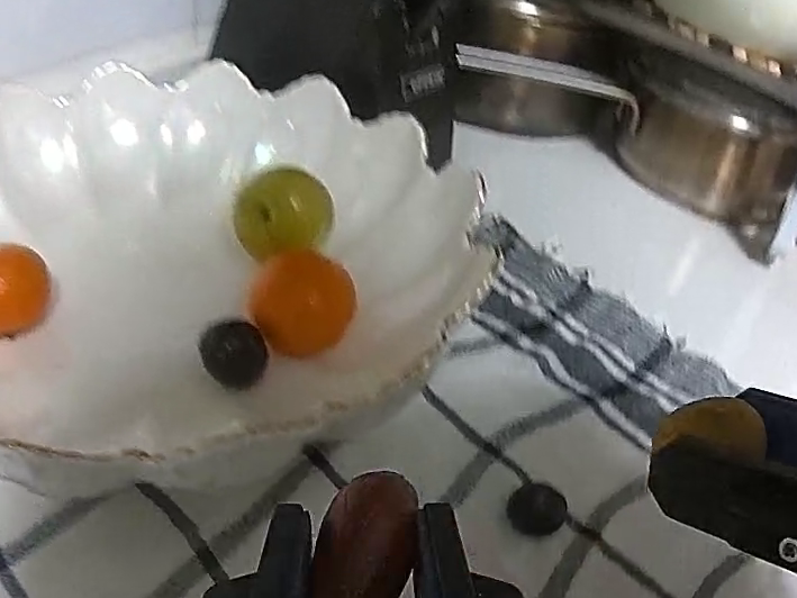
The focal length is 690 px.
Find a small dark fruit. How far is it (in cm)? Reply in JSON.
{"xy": [235, 352], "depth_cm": 26.4}
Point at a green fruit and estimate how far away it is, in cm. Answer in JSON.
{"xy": [282, 211], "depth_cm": 31.1}
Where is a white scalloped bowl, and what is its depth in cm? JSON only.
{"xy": [100, 147], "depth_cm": 35.5}
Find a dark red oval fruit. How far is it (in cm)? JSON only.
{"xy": [361, 569], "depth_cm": 11.3}
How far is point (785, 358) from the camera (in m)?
0.352
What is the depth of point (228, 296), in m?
0.319
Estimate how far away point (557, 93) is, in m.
0.491
